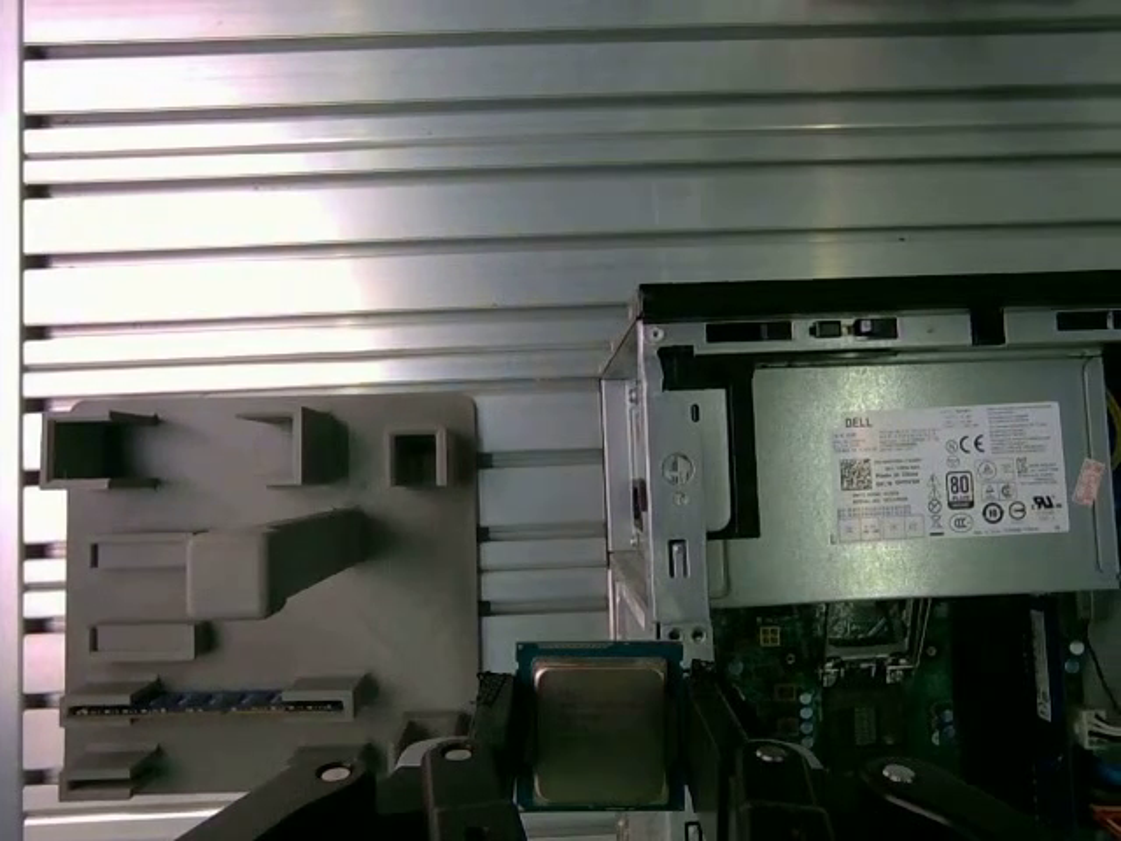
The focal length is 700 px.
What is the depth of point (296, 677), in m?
0.365
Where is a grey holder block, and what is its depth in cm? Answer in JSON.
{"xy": [242, 570], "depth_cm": 23.0}
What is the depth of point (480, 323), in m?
0.383
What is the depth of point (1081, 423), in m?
0.225
